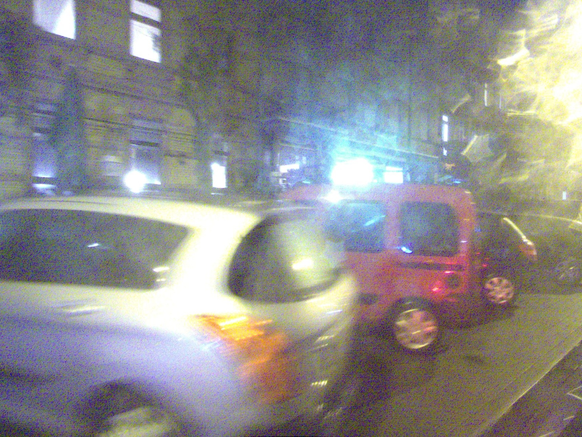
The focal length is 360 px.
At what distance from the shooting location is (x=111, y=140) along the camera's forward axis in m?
10.4

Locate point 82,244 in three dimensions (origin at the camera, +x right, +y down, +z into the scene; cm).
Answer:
(-119, 14, 204)

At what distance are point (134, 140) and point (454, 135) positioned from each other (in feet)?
63.9

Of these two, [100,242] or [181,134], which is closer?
[100,242]

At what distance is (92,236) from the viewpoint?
6.75 feet

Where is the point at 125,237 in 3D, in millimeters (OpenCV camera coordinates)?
(-888, 100, 1932)

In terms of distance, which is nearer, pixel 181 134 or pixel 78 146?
pixel 78 146

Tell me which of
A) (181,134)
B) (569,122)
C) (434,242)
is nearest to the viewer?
(434,242)

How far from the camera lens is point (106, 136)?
33.9 feet

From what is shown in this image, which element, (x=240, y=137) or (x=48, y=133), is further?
(x=240, y=137)

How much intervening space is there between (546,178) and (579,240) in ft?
103

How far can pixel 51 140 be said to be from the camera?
7.97 m

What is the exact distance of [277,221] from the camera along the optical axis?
77.0 inches

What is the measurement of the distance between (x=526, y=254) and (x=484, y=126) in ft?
79.9

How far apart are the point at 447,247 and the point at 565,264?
5617 mm

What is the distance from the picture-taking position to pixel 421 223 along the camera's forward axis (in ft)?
12.5

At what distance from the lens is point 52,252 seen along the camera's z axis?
7.04 ft

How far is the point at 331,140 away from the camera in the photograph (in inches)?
638

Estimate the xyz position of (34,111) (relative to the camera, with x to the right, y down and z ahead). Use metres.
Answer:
(-6.63, -2.64, 9.25)

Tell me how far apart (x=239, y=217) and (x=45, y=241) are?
1.23 meters

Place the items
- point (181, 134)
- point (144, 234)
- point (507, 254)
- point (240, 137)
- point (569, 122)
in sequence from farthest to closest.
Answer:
point (569, 122) > point (240, 137) > point (181, 134) > point (507, 254) > point (144, 234)

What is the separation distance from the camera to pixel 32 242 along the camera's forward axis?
2148mm

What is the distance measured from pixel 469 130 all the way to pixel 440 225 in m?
24.5
